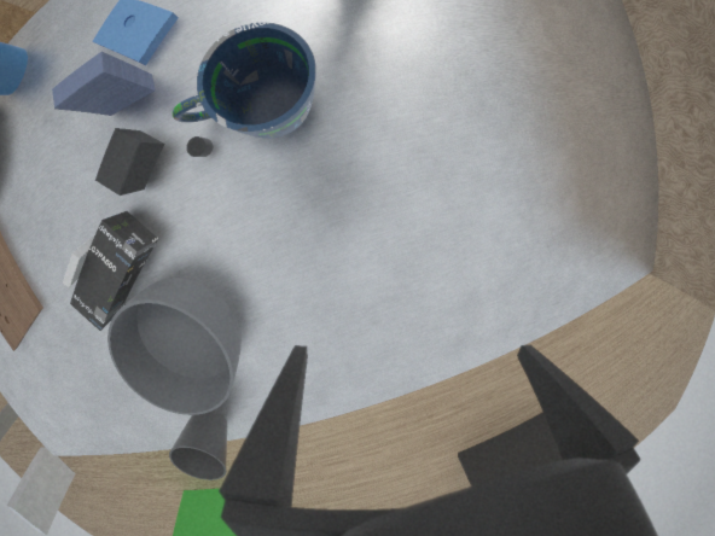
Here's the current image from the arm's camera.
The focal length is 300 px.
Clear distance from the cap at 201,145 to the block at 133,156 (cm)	3.6
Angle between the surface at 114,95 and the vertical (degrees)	0
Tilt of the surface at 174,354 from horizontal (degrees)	0
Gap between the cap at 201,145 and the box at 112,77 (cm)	8.3
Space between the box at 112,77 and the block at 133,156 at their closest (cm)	3.6
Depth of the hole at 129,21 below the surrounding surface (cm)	0.4
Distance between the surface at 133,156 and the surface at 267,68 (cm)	15.5
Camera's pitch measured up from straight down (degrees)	21
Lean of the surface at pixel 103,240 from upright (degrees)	90
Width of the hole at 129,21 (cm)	1.6
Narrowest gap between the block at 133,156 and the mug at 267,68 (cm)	4.1
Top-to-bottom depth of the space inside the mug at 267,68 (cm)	9.2
